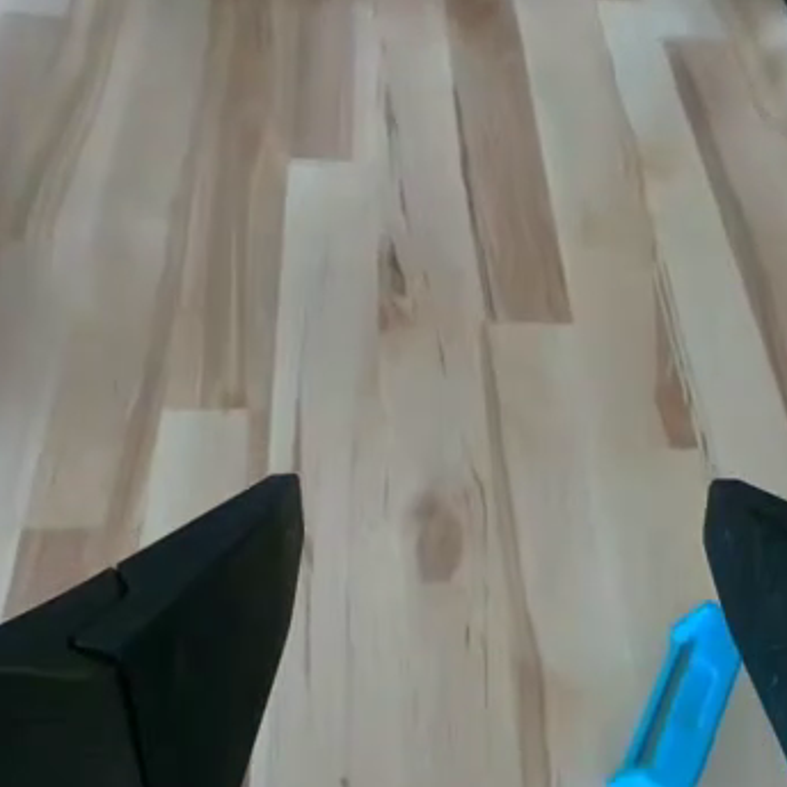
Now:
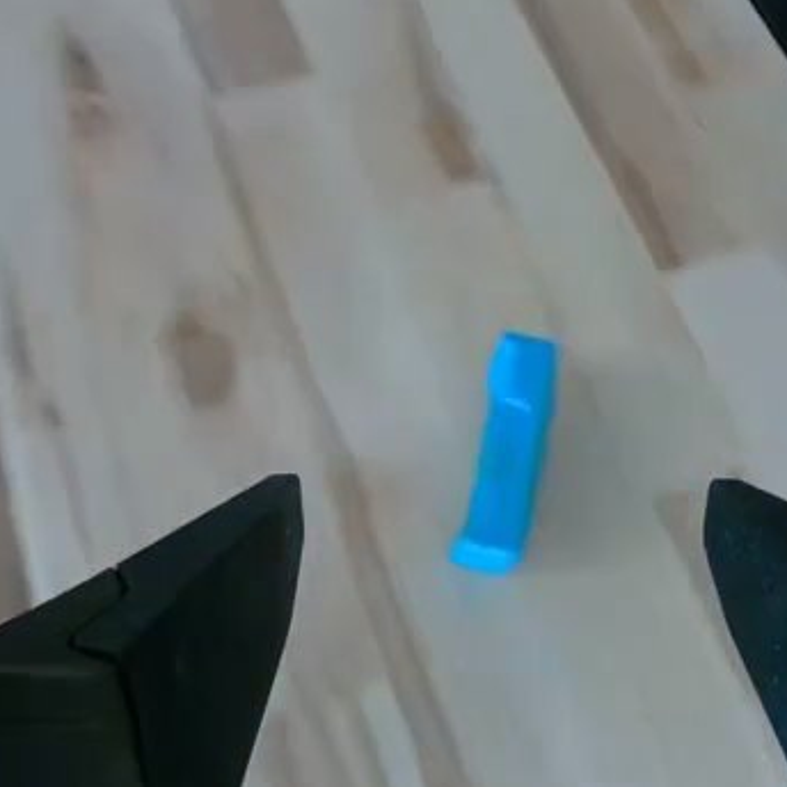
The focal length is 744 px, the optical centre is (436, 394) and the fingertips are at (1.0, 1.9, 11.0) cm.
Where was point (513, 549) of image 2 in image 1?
out of view
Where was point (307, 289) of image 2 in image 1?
[532, 502]
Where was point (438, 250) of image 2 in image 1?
[647, 500]
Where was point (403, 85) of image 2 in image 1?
[646, 358]
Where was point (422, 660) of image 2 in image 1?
out of view
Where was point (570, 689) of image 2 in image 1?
out of view
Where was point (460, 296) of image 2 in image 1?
[660, 545]
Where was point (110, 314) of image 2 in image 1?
[371, 477]
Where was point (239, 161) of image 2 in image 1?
[498, 379]
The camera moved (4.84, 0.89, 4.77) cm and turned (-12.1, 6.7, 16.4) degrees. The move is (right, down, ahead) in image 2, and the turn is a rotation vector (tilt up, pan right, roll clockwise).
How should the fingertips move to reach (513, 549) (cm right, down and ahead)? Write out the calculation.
In image 1: out of view, so can't triangulate
Depth by eye ≈ 18.9 cm
Right of the camera = (x − centre x) × depth ÷ focal length = (513 − 436) × 18.9 ÷ 744 = 2.0 cm
Down from the camera = (y − centre y) × depth ÷ focal length = (549 − 394) × 18.9 ÷ 744 = 3.9 cm
From the fingertips = (right, down, depth) − fingertips = (2.0, 3.9, 18.9) − (1.0, 1.9, 11.0) = (1.0, 2.0, 7.9) cm
Between the fingers? no
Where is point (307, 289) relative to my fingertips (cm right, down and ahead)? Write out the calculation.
In image 1: (532, 502)
Lens distortion: small
Without the rotation = (532, 502) rotated by (12.1, -6.7, -16.4) degrees = (449, 327)
Shift in x = 449 − 307 = 142 px
Pixels from centre = 449 − 436 = 13 px
Depth = (focal length × move right − pixels from centre × move ahead) ÷ shift = (744 × 4.84 − 13 × 4.77) ÷ 142 = (3600.96 − 62.01) ÷ 142 = 3538.95 ÷ 142 = 24.9 cm
Right of the camera = (x − centre x) × depth ÷ focal length = (307 − 436) × 24.9 ÷ 744 = -4.3 cm
Down from the camera = (y − centre y) × depth ÷ focal length = (289 − 394) × 24.9 ÷ 744 = -3.5 cm
From the fingertips = (right, down, depth) − fingertips = (-4.3, -3.5, 24.9) − (1.0, 1.9, 11.0) = (-5.3, -5.4, 13.9) cm
Between the fingers? no
